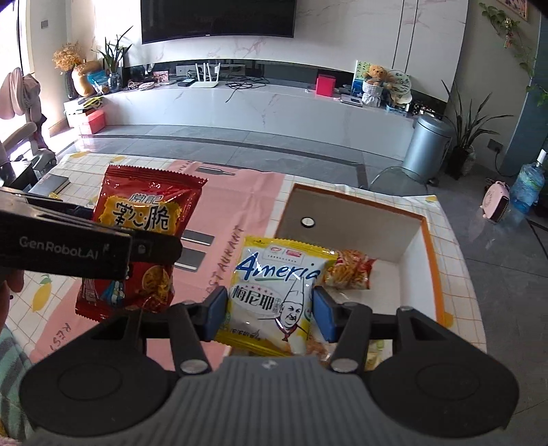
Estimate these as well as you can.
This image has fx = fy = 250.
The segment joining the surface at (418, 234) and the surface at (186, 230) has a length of 0.41 m.
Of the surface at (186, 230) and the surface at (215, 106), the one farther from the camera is the surface at (215, 106).
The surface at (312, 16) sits 1.28 m from the camera.
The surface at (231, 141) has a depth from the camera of 1.63 m.
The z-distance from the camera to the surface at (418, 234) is 0.36 m.
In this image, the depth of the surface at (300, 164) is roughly 1.47 m.
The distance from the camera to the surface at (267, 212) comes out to 0.51 m.
